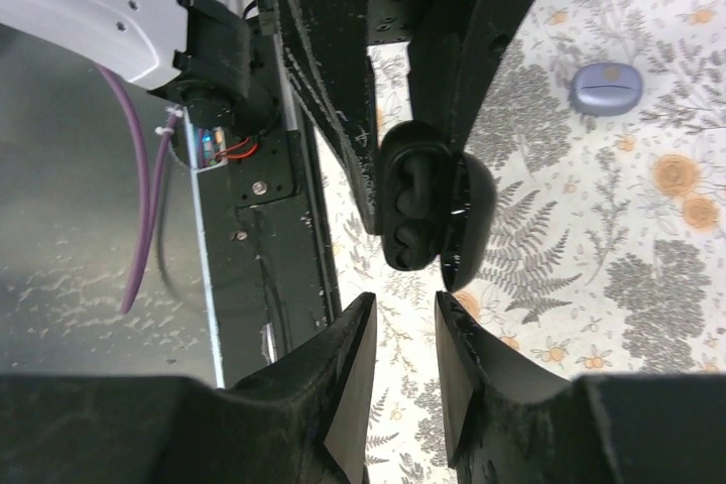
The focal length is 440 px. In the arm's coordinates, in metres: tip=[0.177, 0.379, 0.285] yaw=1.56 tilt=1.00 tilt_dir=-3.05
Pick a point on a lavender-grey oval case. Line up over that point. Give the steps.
Lavender-grey oval case: at (606, 88)
Going straight down, the gripper lands at: (453, 300)
Error right in the picture ~ 0.145 m
Error up in the picture ~ 0.192 m
Picture right, in the arm's axes = (cos(yaw), sin(yaw)) = (cos(1.56), sin(1.56)) = (0.011, 1.000)
Picture up, in the arm's axes = (-sin(yaw), cos(yaw)) = (-1.000, 0.011)
Move = error right * picture right + error up * picture up = 0.145 * (0.011, 1.000) + 0.192 * (-1.000, 0.011) = (-0.190, 0.147) m
Target = tip + move = (0.177, 0.379) + (-0.190, 0.147) = (-0.013, 0.526) m
Length of the move = sqrt((-0.190)**2 + 0.147**2) = 0.240 m
Lined up before the move (within 0.02 m)? 0.240 >= 0.02, so no
